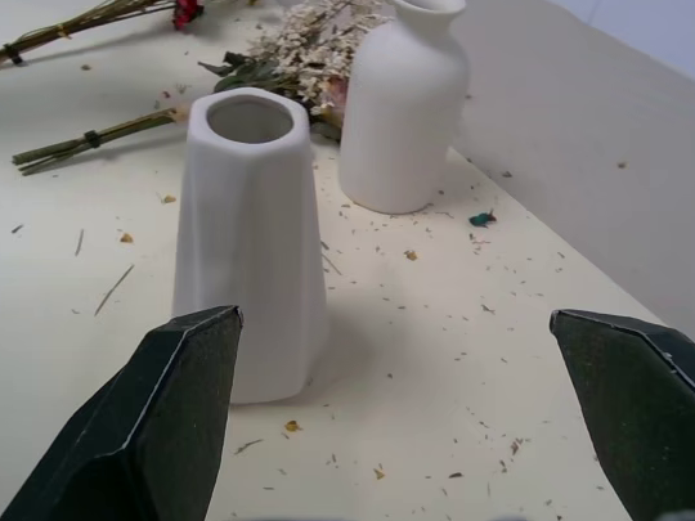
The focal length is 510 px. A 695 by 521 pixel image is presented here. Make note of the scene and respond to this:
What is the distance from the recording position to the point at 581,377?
93 millimetres

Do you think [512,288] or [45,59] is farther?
[45,59]

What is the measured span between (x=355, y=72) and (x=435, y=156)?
0.08 metres

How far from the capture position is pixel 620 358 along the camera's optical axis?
0.264 ft

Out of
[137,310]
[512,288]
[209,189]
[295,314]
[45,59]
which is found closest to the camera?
[209,189]

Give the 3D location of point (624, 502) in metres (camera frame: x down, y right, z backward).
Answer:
(0.039, 0.044, -0.079)

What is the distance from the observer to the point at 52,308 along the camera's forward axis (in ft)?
0.92

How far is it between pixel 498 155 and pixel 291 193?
1.055 ft

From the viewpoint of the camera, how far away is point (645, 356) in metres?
0.07

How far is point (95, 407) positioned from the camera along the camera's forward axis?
64 millimetres

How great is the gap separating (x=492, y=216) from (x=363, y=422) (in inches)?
7.93

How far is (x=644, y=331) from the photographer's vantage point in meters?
0.08

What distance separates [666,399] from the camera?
69 millimetres

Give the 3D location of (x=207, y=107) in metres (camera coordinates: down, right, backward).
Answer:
(-0.053, -0.048, -0.176)

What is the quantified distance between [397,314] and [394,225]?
0.08 meters

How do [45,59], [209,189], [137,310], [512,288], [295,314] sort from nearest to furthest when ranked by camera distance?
[209,189]
[295,314]
[137,310]
[512,288]
[45,59]

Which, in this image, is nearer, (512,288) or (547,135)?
(512,288)

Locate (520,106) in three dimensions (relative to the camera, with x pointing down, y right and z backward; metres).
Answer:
(-0.158, 0.178, -0.519)

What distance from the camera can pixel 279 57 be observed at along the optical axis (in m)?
0.40

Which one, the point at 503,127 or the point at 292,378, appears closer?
the point at 292,378

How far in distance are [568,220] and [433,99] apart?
0.549ft

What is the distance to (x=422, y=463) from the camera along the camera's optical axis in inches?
9.85
